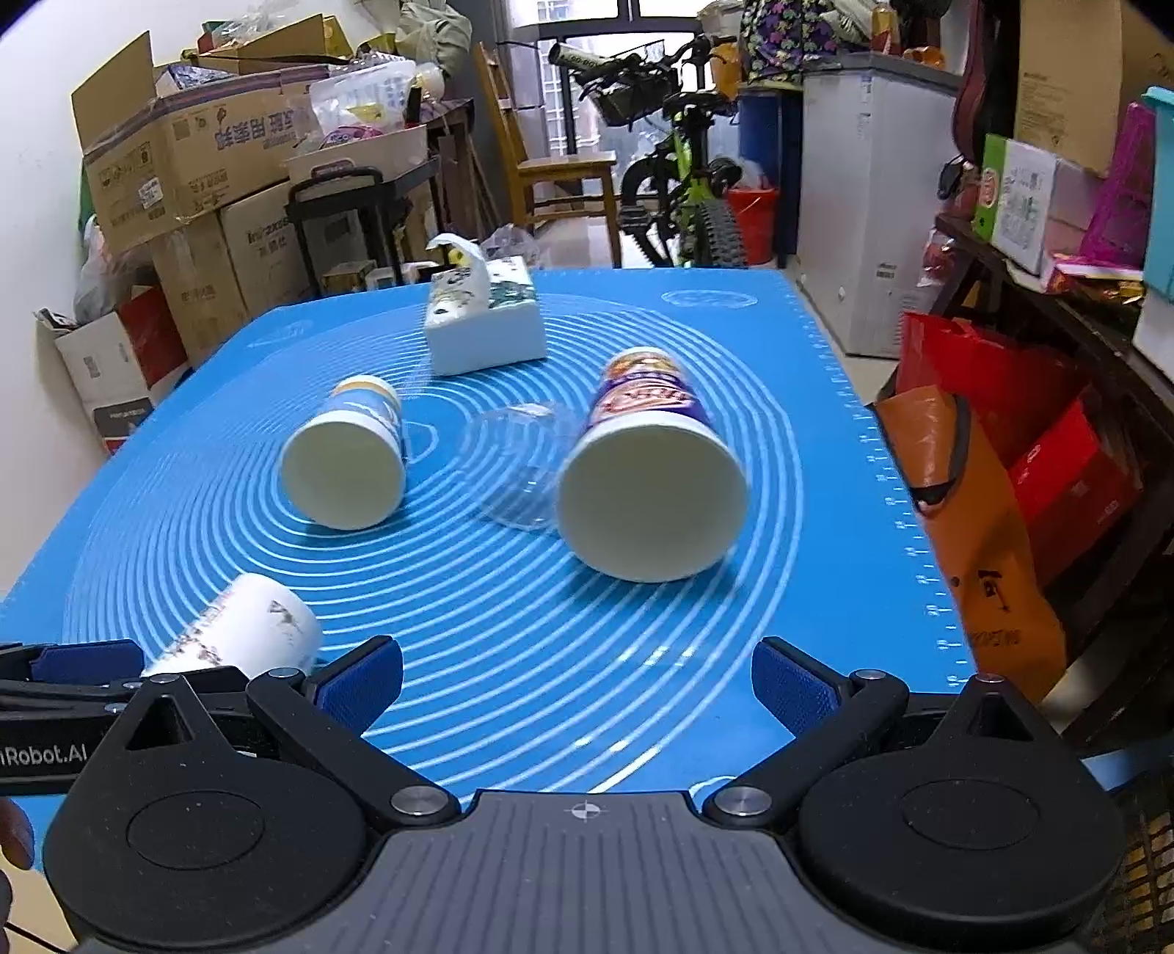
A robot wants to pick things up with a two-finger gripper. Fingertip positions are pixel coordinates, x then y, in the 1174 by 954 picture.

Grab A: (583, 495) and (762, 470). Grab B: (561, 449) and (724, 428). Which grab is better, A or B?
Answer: B

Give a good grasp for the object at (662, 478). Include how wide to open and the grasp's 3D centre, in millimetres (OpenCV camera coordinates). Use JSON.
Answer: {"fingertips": [[568, 442], [715, 420]], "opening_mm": 72, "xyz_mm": [27, -41, 257]}

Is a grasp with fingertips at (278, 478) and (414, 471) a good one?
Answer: No

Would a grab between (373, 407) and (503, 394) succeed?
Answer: No

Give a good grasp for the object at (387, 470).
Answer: [[274, 478], [417, 440]]

